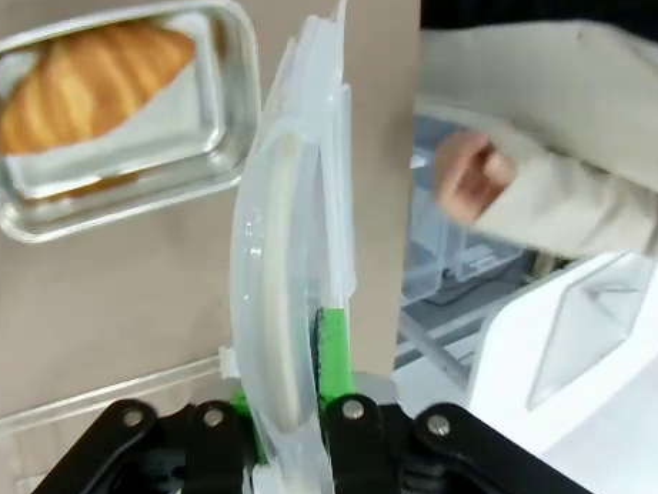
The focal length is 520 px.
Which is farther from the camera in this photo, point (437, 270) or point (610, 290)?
point (437, 270)

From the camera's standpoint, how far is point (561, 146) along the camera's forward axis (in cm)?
45.0

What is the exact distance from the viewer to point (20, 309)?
1.196 feet

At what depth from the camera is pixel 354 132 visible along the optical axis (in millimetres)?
457

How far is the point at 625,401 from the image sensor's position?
188.0cm

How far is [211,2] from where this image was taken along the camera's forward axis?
0.313 meters

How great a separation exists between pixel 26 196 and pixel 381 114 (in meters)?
0.310

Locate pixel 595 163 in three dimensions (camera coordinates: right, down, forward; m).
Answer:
(0.248, -0.076, 0.435)

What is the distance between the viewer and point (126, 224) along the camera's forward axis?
1.262 ft

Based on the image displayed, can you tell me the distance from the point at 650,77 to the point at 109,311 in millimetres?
489

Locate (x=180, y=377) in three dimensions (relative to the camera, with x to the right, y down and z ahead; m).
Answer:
(-0.141, 0.125, 0.474)

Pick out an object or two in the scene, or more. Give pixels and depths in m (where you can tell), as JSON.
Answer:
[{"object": "lid", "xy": [290, 253]}, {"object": "container", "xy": [7, 190], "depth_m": 0.322}]

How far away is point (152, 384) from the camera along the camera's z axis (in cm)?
46.0

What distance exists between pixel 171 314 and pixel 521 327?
0.561 m

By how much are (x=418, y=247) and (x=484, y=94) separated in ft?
4.382

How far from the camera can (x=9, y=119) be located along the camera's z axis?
27.8 cm

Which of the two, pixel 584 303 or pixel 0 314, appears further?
pixel 584 303
